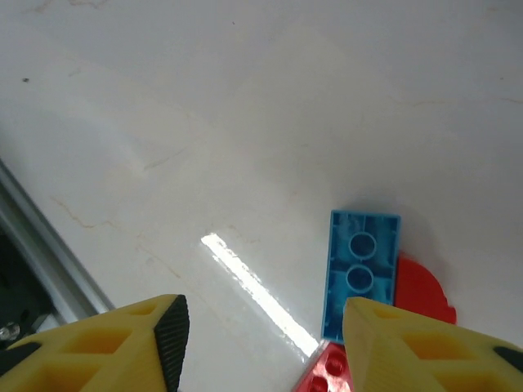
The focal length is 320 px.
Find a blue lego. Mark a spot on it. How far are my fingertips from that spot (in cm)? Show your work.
Where the fingertips would meet: pixel (264, 310), depth ≈ 9.4 cm
Blue lego: pixel (364, 247), depth ≈ 15.3 cm
Ahead = object depth − fingertip depth = 15.3 − 9.4 = 5.9 cm
Right of the fingertips ≈ 4.8 cm
Down from the fingertips ≈ -0.9 cm
Total distance = √(ahead² + right² + down²) = √(5.9² + 4.8² + (-0.9)²) = 7.7 cm
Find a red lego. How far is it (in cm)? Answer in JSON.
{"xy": [329, 375], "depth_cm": 15.6}
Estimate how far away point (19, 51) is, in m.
0.264
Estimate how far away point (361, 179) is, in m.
0.174
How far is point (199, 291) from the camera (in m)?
0.204
